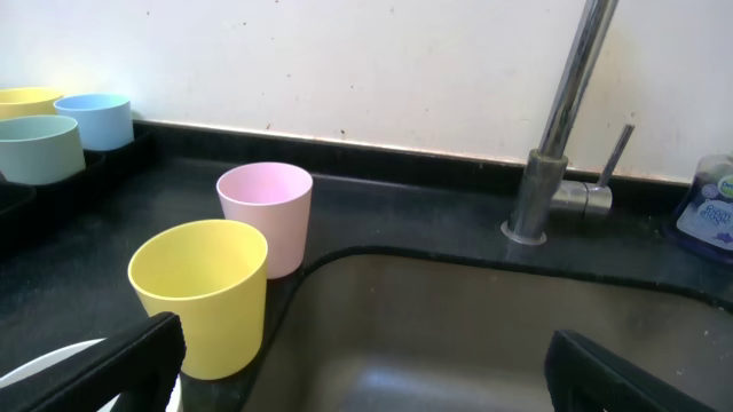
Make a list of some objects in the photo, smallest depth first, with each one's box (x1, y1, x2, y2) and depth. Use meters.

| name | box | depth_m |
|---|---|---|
| yellow cup | [128, 220, 268, 380] | 0.263 |
| metal sink | [244, 255, 733, 412] | 0.319 |
| black tray | [0, 134, 157, 259] | 0.329 |
| pink cup | [216, 163, 313, 278] | 0.336 |
| light green cup | [0, 116, 85, 185] | 0.345 |
| metal faucet | [502, 0, 635, 245] | 0.369 |
| dish soap bottle | [667, 154, 733, 263] | 0.398 |
| blue cup | [54, 94, 134, 151] | 0.429 |
| yellow cup | [0, 87, 62, 119] | 0.437 |

